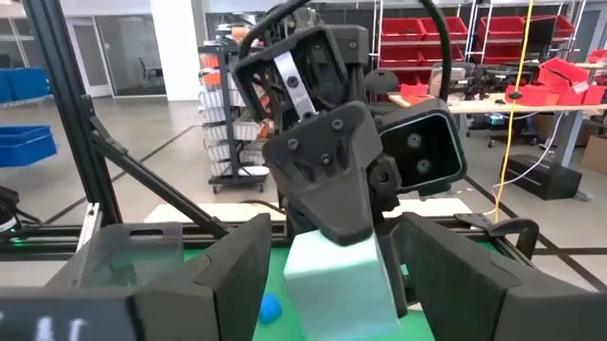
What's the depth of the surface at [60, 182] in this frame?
2856 mm
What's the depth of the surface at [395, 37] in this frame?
3491 mm
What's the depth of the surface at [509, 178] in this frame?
2707 mm
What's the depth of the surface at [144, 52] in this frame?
5033 mm
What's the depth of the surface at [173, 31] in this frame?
4765 mm
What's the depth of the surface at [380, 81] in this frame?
3167 mm
